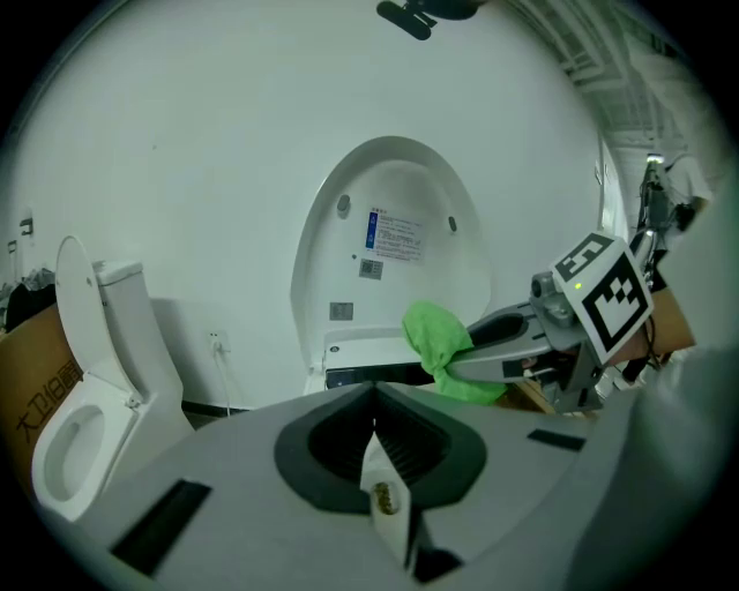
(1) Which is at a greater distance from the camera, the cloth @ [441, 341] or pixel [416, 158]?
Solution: Pixel [416, 158]
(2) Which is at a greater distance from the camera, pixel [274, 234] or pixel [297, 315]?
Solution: Pixel [274, 234]
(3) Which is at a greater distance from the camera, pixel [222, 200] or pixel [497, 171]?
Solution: Pixel [497, 171]
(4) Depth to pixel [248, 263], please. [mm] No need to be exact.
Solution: Roughly 400 mm
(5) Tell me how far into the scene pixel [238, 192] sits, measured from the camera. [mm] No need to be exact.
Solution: Roughly 330 mm
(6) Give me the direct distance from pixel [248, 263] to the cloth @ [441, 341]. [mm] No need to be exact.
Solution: Roughly 474 mm
